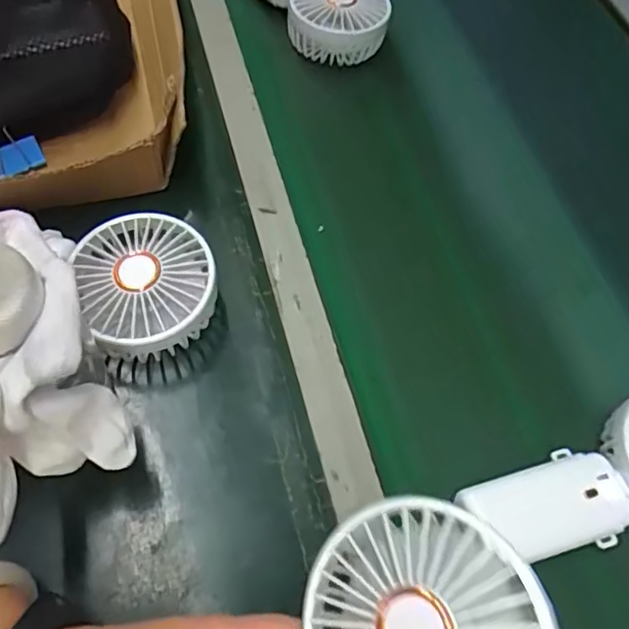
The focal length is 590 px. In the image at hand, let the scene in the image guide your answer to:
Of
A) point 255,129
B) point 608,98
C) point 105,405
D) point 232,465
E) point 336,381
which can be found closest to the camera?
point 105,405

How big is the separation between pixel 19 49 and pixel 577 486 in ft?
1.468

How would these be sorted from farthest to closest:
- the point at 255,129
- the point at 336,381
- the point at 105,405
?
the point at 255,129, the point at 336,381, the point at 105,405

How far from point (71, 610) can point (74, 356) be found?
11.1cm

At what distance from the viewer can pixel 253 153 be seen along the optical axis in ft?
1.500

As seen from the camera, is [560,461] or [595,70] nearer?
[560,461]

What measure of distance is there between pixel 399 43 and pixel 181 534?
46.6cm

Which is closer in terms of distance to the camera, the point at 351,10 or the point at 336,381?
the point at 336,381

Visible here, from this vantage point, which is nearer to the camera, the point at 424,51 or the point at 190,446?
the point at 190,446

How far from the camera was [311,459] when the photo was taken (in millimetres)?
352

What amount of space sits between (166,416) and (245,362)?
5.8 cm

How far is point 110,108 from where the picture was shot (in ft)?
1.352

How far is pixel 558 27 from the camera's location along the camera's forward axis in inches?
22.51

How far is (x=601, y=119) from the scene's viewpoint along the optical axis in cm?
53.4

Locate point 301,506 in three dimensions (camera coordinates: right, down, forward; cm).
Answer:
(-0.8, 10.6, 34.0)

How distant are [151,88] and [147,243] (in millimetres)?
181

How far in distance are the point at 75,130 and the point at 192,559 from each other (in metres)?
0.298

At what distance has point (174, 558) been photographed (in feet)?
1.045

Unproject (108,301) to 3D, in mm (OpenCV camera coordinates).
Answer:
(-118, -8, 326)

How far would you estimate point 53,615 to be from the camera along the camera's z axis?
245 millimetres

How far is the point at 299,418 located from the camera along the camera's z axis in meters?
0.360

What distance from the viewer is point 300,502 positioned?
0.341 meters

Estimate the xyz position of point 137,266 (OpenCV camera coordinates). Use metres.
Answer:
(-0.105, -0.028, 0.339)
